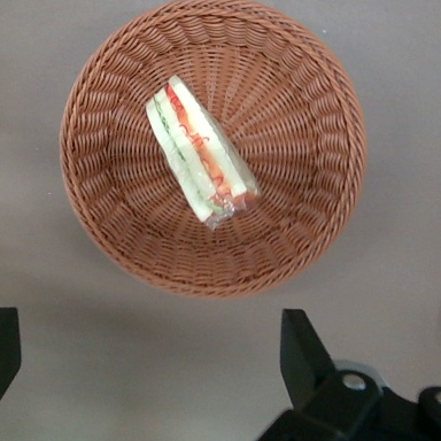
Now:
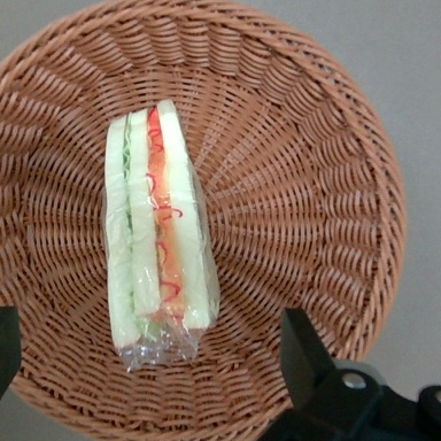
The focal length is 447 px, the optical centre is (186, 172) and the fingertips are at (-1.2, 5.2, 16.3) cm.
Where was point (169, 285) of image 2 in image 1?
[216, 178]
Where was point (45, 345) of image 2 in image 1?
[167, 258]
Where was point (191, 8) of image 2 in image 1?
[162, 15]
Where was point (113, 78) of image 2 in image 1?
[134, 78]
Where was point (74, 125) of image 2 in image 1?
[124, 118]
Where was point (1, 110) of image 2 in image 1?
[80, 128]
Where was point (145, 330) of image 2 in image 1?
[213, 206]
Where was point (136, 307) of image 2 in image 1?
[203, 196]
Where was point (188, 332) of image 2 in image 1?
[237, 198]
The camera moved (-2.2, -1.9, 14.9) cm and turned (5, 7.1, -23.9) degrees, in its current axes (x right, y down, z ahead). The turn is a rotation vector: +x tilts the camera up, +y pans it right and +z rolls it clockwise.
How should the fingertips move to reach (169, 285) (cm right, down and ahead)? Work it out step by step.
Same point in image 1: (216, 178)
Lens distortion: small
Corrected for the turn = (216, 178) rotated by (-5, -7.1, 23.9) degrees = (149, 216)
Shift in y = 216 - 285 = -69 px
Pixels from centre = 216 - 172 = 44 px
Depth = (focal length * move down - pixels from centre * move ahead) / shift = (447 * (-1.9) - 44 * 14.9) / (-69) = (-849.3 - 655.6) / (-69) = -1504.9 / (-69) = 21.8 cm
Right of the camera = (x - centre x) * depth / focal length = (169 - 186) * 21.8 / 447 = -0.8 cm
Down from the camera = (y - centre y) * depth / focal length = (285 - 172) * 21.8 / 447 = 5.5 cm
From the fingertips = (right, down, depth) - fingertips = (-0.8, 5.5, 21.8) - (-1.2, 5.2, 16.3) = (0.4, 0.3, 5.5) cm
If I closed now, would that point be between the fingertips? no
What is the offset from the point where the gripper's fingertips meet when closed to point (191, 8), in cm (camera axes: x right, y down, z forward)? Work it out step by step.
Same point in image 1: (162, 15)
Lens distortion: small
Corrected for the turn = (162, 15) rotated by (-5, -7.1, 23.9) degrees = (166, 48)
Shift in y = 48 - 8 = 40 px
Pixels from centre = 48 - 172 = -124 px
Depth = (focal length * move down - pixels from centre * move ahead) / shift = (447 * (-1.9) - (-124) * 14.9) / 40 = (-849.3 - (-1847.6)) / 40 = 998.3 / 40 = 25.0 cm
Right of the camera = (x - centre x) * depth / focal length = (191 - 186) * 25.0 / 447 = 0.3 cm
Down from the camera = (y - centre y) * depth / focal length = (8 - 172) * 25.0 / 447 = -9.2 cm
From the fingertips = (right, down, depth) - fingertips = (0.3, -9.2, 25.0) - (-1.2, 5.2, 16.3) = (1.5, -14.4, 8.7) cm
If I closed now, would that point be between the fingertips? no
